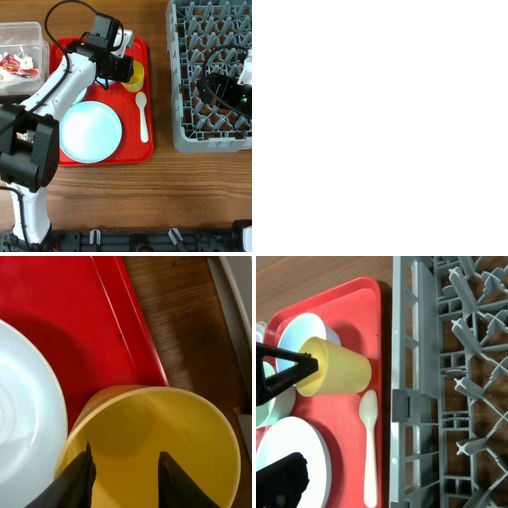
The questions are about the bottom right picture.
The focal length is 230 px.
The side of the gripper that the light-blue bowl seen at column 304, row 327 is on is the left.
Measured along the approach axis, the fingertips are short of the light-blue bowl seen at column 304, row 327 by 32.8 centimeters.
